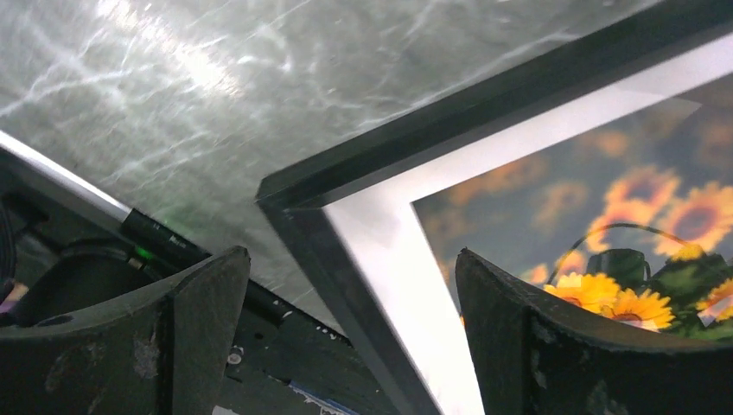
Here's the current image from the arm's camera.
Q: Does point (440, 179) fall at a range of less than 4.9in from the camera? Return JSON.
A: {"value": false}
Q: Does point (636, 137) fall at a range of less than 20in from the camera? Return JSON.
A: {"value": true}
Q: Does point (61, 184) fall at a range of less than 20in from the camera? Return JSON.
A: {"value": true}
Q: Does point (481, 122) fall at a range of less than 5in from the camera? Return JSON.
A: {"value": false}
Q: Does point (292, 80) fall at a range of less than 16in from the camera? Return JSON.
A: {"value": true}
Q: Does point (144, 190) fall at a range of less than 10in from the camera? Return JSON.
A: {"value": true}
